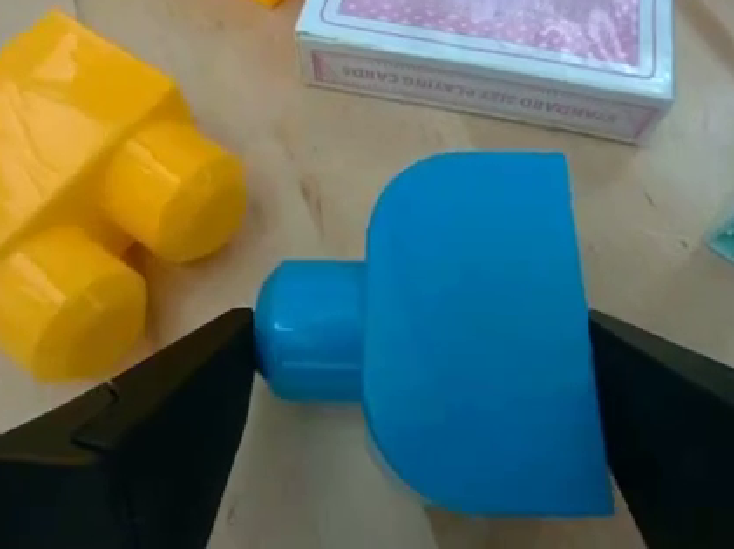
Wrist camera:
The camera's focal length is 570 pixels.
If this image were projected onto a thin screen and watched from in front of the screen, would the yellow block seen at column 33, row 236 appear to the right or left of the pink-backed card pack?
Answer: Left
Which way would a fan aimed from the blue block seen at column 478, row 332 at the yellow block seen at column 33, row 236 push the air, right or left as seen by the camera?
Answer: Left
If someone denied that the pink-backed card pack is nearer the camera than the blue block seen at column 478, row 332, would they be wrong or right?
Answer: Right
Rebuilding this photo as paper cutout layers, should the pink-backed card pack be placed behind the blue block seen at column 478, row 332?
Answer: Yes
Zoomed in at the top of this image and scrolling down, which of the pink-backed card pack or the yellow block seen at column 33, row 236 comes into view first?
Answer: The pink-backed card pack
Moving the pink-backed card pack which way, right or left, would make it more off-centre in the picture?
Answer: Right
